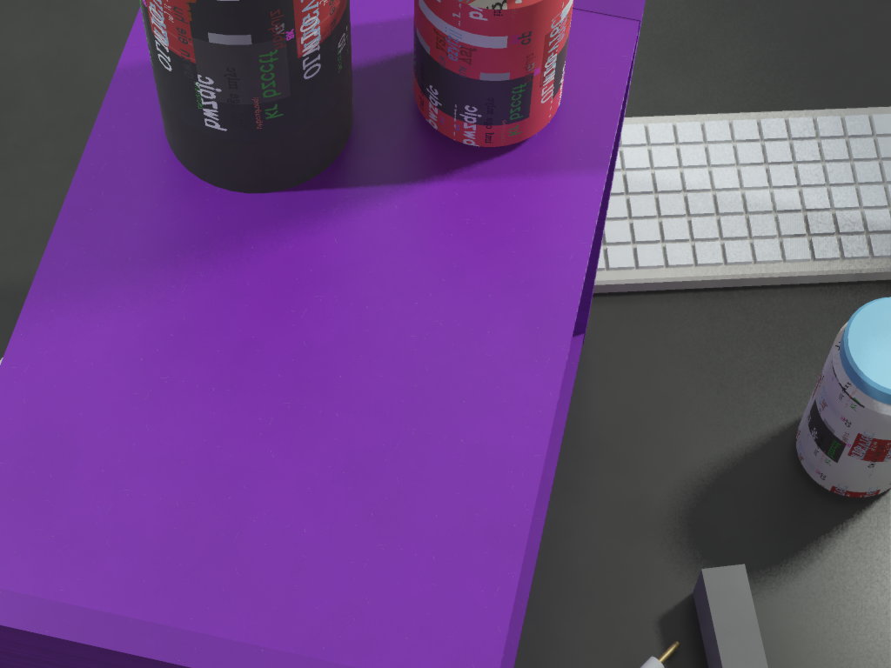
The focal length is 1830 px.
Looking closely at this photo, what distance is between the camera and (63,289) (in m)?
0.800

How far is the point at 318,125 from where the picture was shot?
802mm

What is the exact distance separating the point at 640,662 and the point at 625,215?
0.975 feet

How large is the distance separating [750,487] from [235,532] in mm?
456

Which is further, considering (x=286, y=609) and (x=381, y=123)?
(x=381, y=123)

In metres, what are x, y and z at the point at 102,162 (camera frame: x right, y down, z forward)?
(-0.156, -0.078, 0.833)

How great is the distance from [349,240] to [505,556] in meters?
0.165

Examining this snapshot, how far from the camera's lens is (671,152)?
3.977 ft

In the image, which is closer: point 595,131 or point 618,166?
point 595,131

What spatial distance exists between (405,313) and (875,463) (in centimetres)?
38.4

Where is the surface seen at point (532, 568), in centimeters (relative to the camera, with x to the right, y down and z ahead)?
(5.1, 13.7, 106.7)

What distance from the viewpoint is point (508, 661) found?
3.409 feet

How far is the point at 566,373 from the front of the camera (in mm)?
1131

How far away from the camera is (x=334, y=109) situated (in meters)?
0.805

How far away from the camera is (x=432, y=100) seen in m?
0.823

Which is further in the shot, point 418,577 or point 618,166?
point 618,166

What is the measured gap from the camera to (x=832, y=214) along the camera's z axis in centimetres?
119.4

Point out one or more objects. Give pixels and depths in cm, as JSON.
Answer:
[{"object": "keyboard", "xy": [749, 200], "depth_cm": 119.5}]
